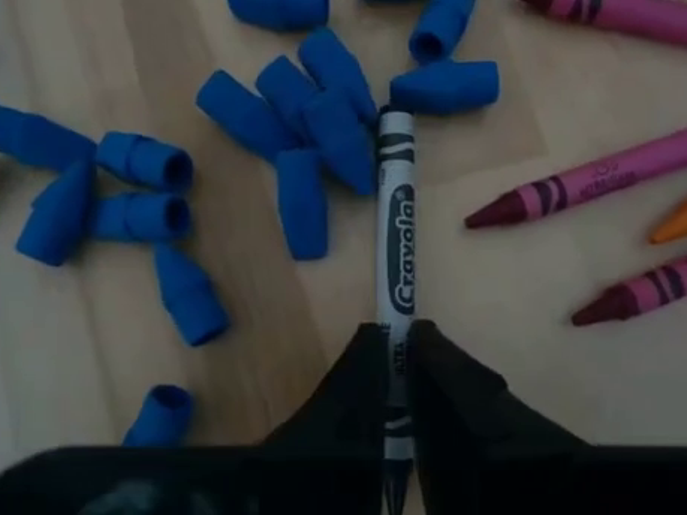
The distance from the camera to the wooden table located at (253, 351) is 9.2 centimeters.
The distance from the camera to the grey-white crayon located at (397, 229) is 9.4 centimeters.
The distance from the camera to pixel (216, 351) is 9.3 centimeters.
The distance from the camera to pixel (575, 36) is 9.8 centimeters.
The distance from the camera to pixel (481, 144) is 9.6 centimeters.
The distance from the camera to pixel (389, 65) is 10.2 centimeters.
